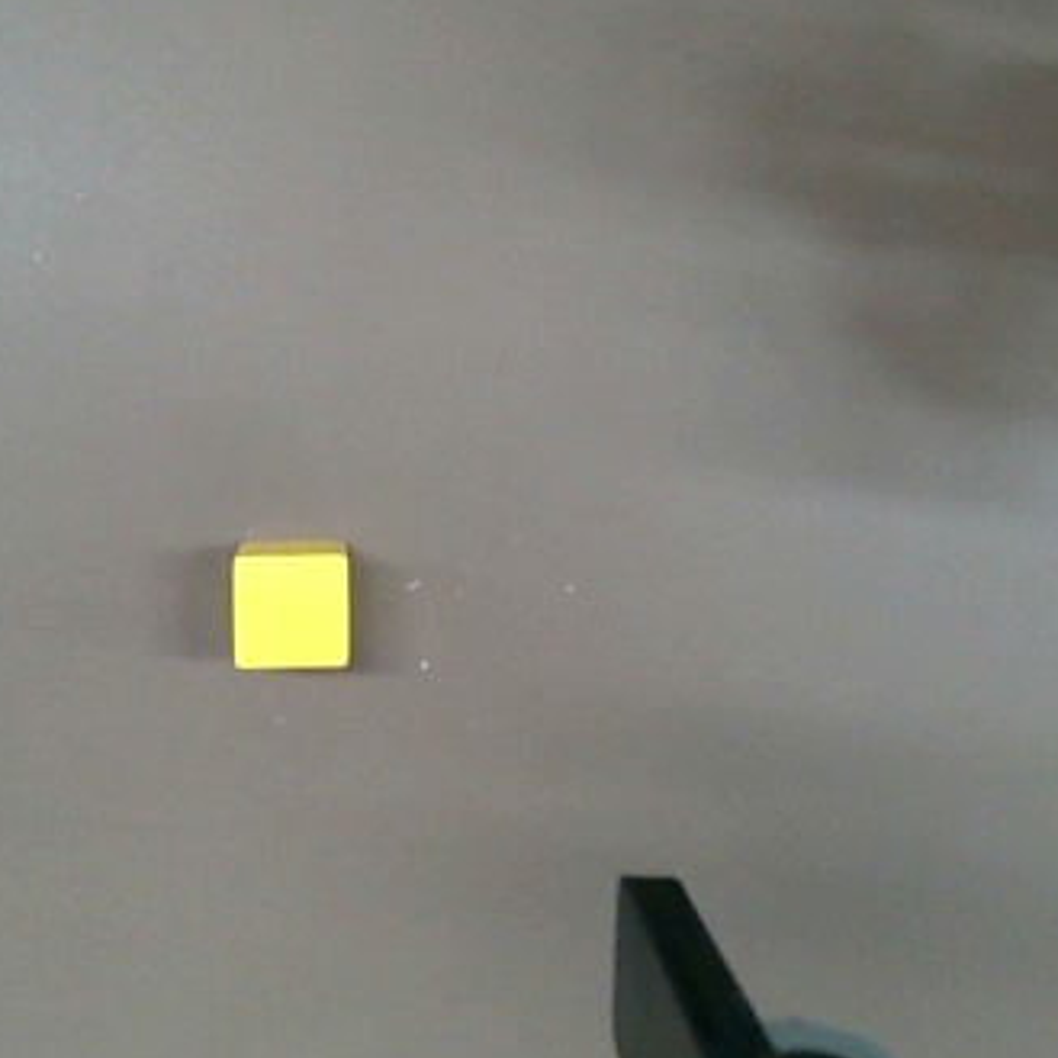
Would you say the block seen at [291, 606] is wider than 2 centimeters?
Yes.
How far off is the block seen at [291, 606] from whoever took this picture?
The block seen at [291, 606] appears at a camera distance of 54.2 centimeters.
